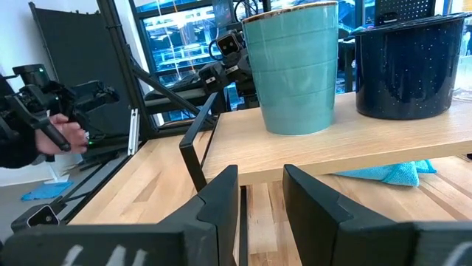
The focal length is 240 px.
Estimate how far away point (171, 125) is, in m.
0.836
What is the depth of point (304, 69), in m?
0.218
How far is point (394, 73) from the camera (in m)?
0.223
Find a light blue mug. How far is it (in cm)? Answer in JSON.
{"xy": [290, 34], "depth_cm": 20.4}
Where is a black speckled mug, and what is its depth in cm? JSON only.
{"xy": [407, 51], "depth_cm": 21.0}
